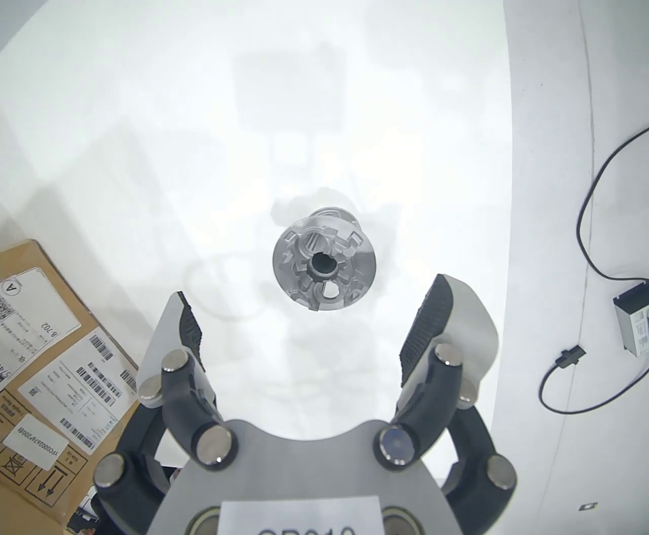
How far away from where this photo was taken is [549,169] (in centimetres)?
63.2

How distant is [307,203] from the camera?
174 mm

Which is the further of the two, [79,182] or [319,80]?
[79,182]

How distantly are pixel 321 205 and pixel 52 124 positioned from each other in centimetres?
21.7

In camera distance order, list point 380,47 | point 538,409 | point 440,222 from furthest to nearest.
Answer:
point 538,409 > point 440,222 > point 380,47

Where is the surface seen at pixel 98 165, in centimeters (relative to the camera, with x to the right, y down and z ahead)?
(-17.0, -7.6, 18.5)

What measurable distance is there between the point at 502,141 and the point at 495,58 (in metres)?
0.045

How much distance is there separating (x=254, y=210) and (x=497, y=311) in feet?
0.665

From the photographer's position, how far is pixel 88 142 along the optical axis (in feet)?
0.579

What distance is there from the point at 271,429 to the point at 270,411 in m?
0.039

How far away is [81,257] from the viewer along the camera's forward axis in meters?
0.231

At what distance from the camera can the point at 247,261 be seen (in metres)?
0.204

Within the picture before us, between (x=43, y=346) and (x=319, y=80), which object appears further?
(x=43, y=346)

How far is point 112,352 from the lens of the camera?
0.268 meters

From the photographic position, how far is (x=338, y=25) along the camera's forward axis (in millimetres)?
126

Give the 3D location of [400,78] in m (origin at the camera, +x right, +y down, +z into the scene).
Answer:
(0.048, -0.104, 0.133)

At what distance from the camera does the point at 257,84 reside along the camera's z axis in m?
0.145

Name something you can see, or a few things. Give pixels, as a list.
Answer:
- grey metal toothed wheel (325, 264)
